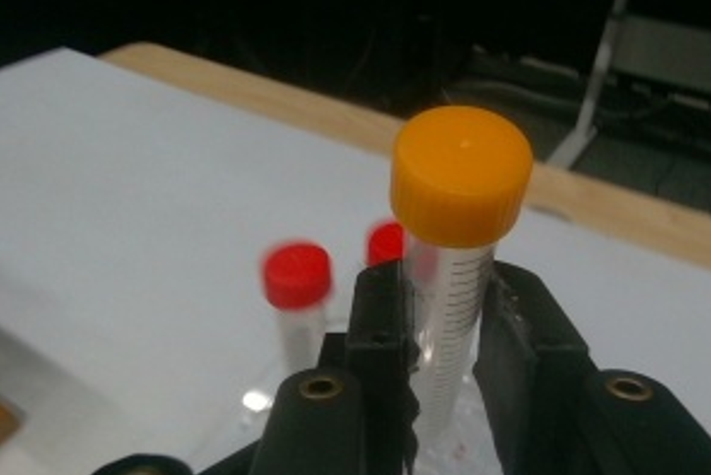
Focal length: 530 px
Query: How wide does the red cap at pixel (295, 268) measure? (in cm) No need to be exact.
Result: 2 cm, roughly.
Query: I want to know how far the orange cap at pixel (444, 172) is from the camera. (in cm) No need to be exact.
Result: Approximately 7 cm.
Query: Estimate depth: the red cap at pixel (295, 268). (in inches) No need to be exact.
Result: About 6 in.
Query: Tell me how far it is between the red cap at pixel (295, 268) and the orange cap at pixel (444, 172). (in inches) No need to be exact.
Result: Around 3 in, point to point.
